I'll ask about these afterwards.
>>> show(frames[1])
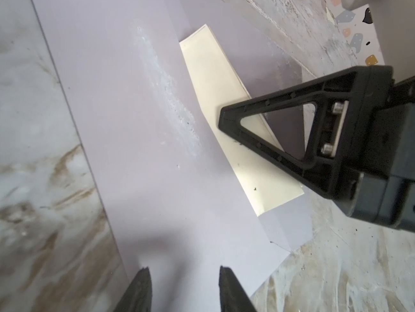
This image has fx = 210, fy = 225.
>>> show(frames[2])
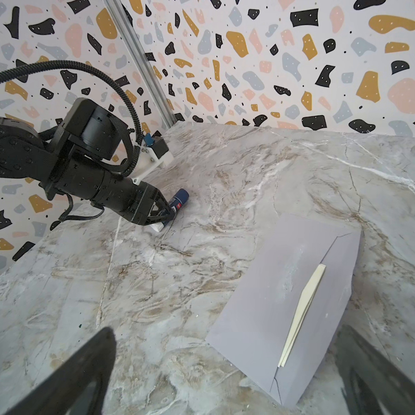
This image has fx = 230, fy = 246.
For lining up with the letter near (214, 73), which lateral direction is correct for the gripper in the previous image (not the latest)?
Right.
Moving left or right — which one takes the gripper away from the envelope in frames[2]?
Left.
